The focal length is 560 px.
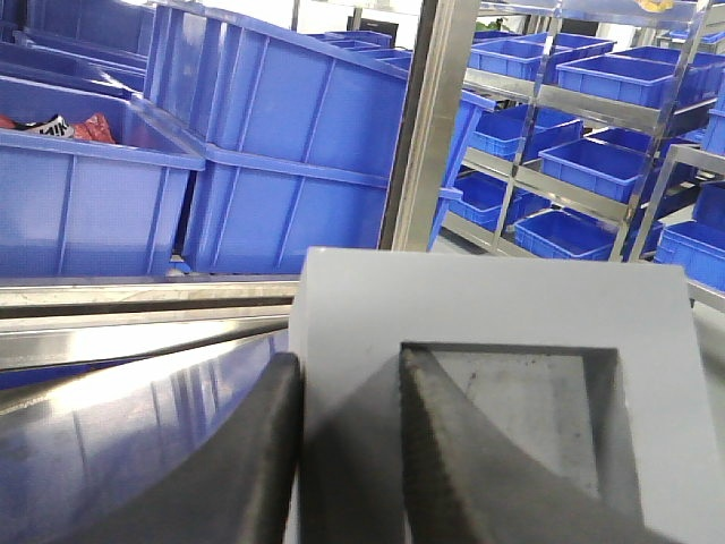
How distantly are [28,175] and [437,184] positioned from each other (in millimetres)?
503

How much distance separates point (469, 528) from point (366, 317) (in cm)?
6.3

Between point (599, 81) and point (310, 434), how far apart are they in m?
2.734

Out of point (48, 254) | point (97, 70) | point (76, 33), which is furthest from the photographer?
point (76, 33)

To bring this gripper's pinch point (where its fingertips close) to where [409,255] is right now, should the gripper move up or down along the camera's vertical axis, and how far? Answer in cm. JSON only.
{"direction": "up", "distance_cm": 2.8}

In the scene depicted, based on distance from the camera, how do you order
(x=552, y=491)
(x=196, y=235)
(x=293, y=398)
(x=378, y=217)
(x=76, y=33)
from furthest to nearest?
1. (x=76, y=33)
2. (x=378, y=217)
3. (x=196, y=235)
4. (x=293, y=398)
5. (x=552, y=491)

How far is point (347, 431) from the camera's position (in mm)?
117

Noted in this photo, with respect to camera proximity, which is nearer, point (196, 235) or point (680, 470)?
point (680, 470)

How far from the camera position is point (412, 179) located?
76.8cm

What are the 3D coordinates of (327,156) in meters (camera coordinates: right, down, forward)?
(-0.031, -0.130, 0.795)

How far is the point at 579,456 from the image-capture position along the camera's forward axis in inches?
5.16

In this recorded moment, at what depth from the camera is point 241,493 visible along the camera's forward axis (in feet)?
0.223

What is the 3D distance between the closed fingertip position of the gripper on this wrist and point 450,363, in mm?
26

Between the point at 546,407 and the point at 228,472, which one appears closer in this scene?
the point at 228,472

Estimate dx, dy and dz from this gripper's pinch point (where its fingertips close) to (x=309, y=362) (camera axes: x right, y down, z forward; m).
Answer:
(-0.009, -0.006, 0.000)

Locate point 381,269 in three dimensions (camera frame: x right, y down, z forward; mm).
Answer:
(7, 5, 130)

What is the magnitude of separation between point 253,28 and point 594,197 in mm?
2282

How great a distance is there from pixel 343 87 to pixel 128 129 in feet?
1.192

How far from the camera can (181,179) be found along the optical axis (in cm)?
68.2

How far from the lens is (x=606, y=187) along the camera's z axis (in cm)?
252.1

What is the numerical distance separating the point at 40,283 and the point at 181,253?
192 mm

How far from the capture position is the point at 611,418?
0.130 m

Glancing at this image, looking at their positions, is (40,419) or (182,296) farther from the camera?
(182,296)

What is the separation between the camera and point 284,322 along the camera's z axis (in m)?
0.748

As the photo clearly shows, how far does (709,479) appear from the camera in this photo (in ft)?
0.405

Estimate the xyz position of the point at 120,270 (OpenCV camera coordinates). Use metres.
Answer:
(-0.281, 0.027, 0.690)

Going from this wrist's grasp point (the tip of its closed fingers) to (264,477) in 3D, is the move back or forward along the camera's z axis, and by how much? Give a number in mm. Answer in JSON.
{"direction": "back", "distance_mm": 46}
